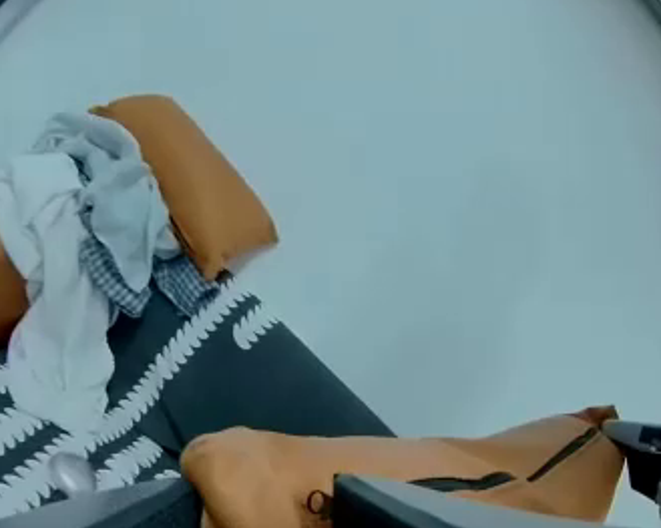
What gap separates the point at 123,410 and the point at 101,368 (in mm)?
95

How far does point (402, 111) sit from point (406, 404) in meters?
0.611

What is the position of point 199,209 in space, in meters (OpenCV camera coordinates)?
(-0.184, -0.084, 0.416)

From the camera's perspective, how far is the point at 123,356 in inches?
15.53

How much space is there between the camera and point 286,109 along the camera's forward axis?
0.596 m

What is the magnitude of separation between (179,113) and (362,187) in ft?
1.202

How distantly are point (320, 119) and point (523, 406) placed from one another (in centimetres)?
79.3

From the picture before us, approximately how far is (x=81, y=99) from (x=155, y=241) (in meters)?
0.490

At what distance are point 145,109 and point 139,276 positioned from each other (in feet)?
0.954

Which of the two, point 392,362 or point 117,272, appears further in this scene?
point 392,362

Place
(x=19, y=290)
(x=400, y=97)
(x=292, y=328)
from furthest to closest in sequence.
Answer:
(x=400, y=97) > (x=292, y=328) > (x=19, y=290)

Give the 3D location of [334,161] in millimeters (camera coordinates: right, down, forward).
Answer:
(11, -201, 605)

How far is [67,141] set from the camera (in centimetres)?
29.7

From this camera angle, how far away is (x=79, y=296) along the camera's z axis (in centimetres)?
30.6

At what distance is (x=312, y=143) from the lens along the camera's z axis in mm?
600

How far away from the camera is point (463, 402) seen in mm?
623

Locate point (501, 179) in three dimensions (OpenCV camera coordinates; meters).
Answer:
(0.380, -0.196, 0.667)

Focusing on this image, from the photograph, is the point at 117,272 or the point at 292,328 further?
the point at 292,328

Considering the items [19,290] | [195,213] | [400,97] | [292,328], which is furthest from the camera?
[400,97]

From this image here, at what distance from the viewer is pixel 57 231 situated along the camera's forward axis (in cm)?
26.7

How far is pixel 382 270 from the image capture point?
1.993 ft

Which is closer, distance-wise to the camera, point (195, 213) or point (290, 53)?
point (195, 213)

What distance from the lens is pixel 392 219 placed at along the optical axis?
617 mm
